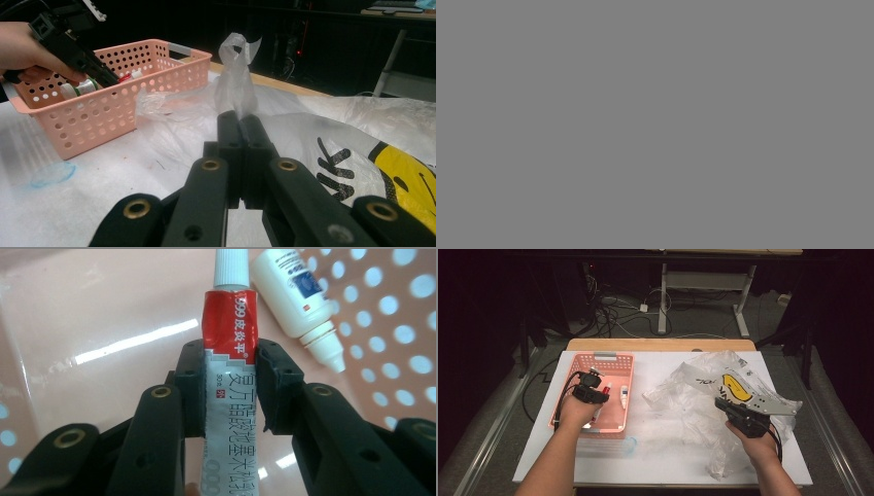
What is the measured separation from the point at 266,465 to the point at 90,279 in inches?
6.67

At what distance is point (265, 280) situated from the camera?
129 millimetres

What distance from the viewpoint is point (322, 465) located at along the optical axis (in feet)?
0.20

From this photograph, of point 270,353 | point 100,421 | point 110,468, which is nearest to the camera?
point 110,468

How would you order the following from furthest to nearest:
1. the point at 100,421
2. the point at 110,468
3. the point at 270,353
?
the point at 100,421 → the point at 270,353 → the point at 110,468

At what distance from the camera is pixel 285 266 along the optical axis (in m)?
0.13

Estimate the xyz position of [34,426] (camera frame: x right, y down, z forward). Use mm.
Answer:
(-112, 33, 135)

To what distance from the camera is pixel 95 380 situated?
0.14 m

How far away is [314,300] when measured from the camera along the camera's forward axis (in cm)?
12.4

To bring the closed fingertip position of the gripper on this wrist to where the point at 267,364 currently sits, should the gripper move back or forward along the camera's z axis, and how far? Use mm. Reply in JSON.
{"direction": "back", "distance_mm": 21}

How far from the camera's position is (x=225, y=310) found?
0.09 m

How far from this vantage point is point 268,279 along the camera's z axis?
128 mm

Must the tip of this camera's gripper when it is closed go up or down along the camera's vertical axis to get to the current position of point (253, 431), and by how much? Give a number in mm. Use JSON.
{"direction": "down", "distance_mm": 30}

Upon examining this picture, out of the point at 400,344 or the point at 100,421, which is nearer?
the point at 400,344

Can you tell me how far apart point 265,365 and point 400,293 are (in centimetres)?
6.8

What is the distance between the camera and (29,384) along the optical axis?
0.458 ft

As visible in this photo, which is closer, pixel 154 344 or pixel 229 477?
pixel 229 477

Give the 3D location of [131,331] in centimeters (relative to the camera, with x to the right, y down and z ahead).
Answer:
(-5.7, -2.7, 14.7)

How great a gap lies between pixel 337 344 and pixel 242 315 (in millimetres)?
74

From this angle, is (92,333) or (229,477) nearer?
(229,477)

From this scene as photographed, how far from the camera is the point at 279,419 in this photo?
0.08 metres

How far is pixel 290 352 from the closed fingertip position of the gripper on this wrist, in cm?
6.1

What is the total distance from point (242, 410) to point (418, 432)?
0.06 meters

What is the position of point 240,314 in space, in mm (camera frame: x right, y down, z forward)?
(9, -22, 86)

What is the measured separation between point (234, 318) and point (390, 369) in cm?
8.8

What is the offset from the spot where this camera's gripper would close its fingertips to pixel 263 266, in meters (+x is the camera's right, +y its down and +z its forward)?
(0.022, -0.057, 0.021)
